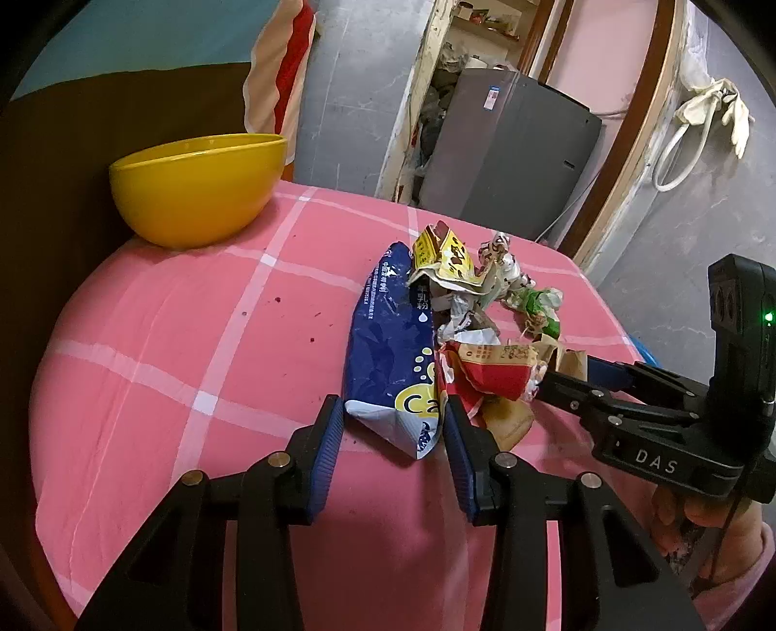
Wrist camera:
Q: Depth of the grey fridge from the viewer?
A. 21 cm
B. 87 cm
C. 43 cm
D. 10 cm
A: B
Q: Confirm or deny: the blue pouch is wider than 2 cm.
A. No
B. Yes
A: B
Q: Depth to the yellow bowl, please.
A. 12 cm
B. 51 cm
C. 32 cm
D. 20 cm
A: A
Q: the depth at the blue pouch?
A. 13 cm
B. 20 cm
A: A
